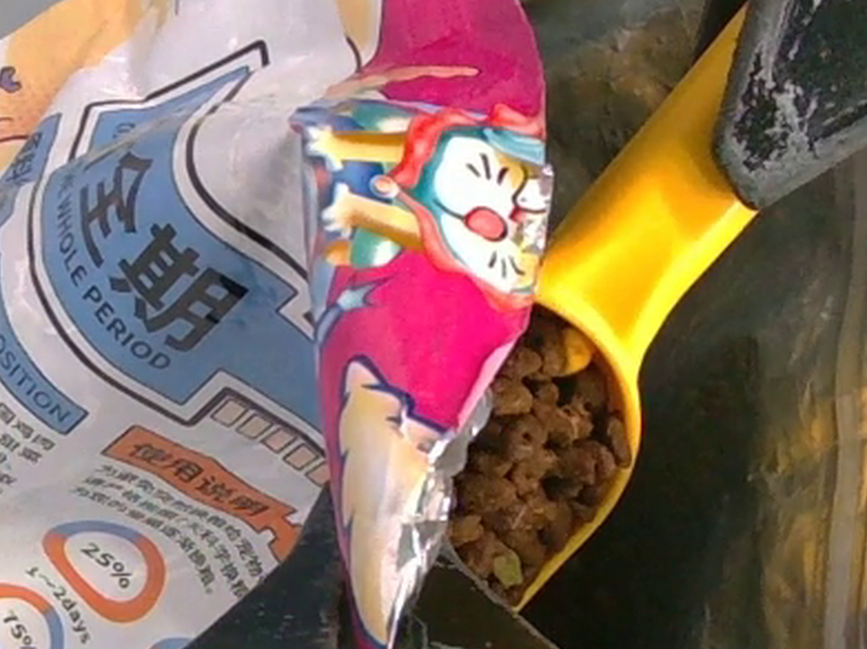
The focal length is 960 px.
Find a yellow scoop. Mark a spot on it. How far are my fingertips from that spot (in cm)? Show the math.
Where the fingertips would meet: at (378, 498), depth ≈ 14.9 cm
Yellow scoop: at (659, 218), depth ≈ 14.7 cm
Ahead = object depth - fingertip depth = 14.7 - 14.9 = -0.2 cm
Right of the fingertips ≈ 4.3 cm
Down from the fingertips ≈ -4.4 cm
Straight-line distance = √(ahead² + right² + down²) = √((-0.2)² + 4.3² + (-4.4)²) = 6.2 cm
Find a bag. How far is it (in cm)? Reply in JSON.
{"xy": [65, 306], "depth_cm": 14.4}
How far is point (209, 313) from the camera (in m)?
0.14
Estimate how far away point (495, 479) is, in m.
0.16
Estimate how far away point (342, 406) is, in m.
0.10
